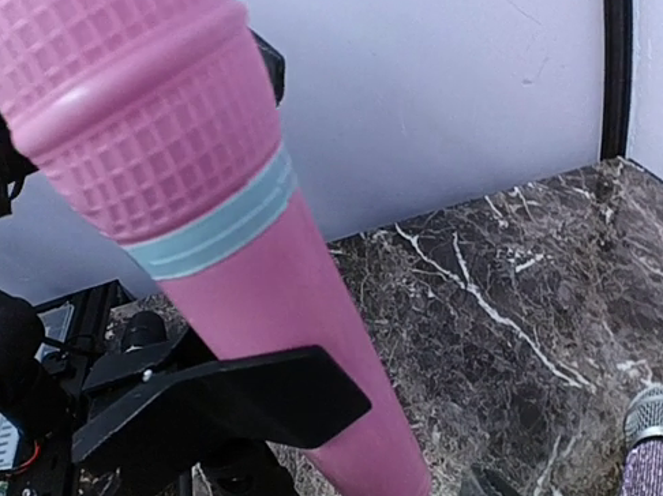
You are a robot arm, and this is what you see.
Is the camera more than 1.2 meters away from point 122,254? Yes or no? No
What is the depth value of point 390,363, in m? Tell me briefly. Close to 0.378 meters.
Checking: how far is the pink handle seen at 328,341 from point 390,363, in m? Tell me briefly. I get 0.296 meters.
From point 214,245, how far is point 506,85, in m? Tell me briefly. Just about 0.551 meters.
How far into the scene is the pink handle seen at 328,341, counting from the camera, in m? Tell me briefly. About 0.096 meters from the camera.
Please report the distance between the lens and point 656,319. In m, please. Tell me briefly. Looks like 0.344 meters.
How much more distant than point 577,267 is point 506,85, in m? Tell me briefly. I'd say 0.114 meters.
how far away is point 214,245 from the camera in this shot
In m, please. Tell me briefly. 0.076 meters from the camera.
